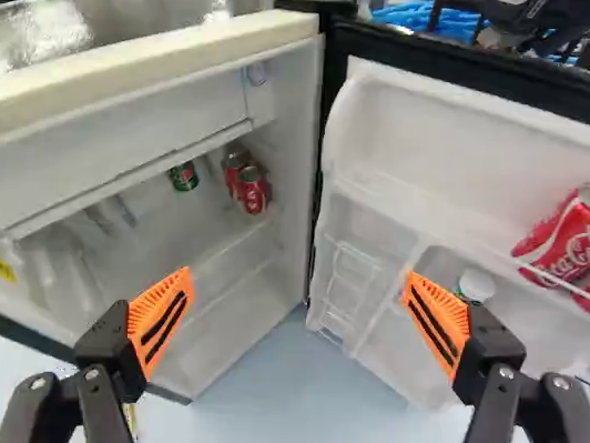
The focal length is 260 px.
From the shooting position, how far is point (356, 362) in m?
0.769

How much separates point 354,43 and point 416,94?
0.297 ft

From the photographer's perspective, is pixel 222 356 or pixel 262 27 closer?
pixel 262 27

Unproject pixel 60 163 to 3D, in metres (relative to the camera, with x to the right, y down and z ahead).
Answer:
(-0.244, -0.060, 0.274)

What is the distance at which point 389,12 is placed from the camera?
2.727 metres

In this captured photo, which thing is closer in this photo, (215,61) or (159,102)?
(215,61)

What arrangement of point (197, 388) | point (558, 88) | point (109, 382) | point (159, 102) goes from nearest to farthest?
point (109, 382) < point (558, 88) < point (159, 102) < point (197, 388)

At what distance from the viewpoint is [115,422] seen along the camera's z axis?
8.8 centimetres

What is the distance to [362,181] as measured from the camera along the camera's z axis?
0.357 m

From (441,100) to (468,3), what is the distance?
2.915 meters

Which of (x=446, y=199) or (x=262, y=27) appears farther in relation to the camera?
(x=446, y=199)

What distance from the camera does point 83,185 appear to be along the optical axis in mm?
308

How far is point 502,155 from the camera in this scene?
260mm

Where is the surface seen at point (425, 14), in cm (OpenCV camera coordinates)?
(132.3, -209.3, 261.3)

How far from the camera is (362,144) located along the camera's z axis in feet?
1.176

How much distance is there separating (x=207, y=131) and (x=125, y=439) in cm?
36.8

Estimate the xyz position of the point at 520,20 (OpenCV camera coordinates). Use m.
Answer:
(1.406, -1.252, 1.566)

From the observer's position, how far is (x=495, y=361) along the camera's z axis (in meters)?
0.110

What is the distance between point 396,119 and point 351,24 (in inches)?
4.47

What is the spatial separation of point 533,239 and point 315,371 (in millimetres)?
669

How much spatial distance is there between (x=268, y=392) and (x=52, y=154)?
725mm

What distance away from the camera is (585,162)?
0.725 ft

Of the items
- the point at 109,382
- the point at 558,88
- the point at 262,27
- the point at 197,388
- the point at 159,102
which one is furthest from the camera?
the point at 197,388
